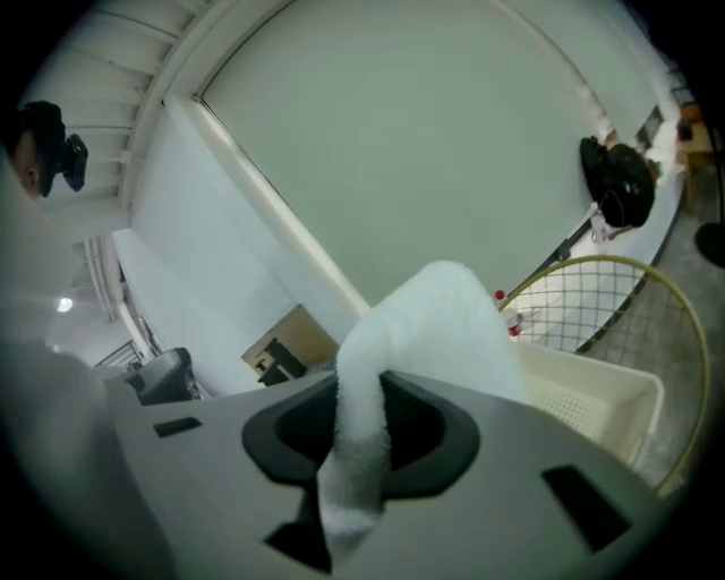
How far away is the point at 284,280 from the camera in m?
0.54

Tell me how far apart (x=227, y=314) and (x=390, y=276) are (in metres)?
0.79

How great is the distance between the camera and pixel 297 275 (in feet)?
1.72

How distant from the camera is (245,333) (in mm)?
721

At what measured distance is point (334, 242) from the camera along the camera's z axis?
63.9 centimetres

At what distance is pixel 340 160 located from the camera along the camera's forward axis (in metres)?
0.55

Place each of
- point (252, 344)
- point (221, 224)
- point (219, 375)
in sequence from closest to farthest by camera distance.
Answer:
point (221, 224)
point (252, 344)
point (219, 375)

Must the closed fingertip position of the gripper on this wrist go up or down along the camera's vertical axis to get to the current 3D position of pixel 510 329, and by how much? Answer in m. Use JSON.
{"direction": "down", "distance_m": 0.100}

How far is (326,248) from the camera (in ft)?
2.13

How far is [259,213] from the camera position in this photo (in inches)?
19.48

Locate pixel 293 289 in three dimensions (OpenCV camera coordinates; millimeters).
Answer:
(-223, 6, 544)

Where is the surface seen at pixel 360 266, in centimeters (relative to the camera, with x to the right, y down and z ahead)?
(-0.2, -8.0, 65.2)

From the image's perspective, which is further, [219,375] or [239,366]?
[219,375]

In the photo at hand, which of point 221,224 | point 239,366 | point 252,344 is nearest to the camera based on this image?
point 221,224

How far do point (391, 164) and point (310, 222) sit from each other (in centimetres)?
37.1

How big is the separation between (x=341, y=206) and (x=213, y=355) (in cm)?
126.8

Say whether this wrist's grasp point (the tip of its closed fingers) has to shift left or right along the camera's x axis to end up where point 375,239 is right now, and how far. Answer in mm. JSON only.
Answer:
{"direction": "right", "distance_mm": 59}

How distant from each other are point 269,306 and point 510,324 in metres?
0.91

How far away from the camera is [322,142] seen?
0.53 metres

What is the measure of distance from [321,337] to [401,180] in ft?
2.05

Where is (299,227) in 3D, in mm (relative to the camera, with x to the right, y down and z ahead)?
(-240, -235, 623)

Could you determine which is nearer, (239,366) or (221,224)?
(221,224)

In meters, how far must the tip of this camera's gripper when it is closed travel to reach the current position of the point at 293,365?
0.55

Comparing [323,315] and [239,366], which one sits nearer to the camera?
[323,315]

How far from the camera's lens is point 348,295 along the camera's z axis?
64.5cm

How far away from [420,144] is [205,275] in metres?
1.09

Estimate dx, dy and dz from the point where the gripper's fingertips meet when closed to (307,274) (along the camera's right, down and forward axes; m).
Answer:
(-0.163, -0.094, 0.418)
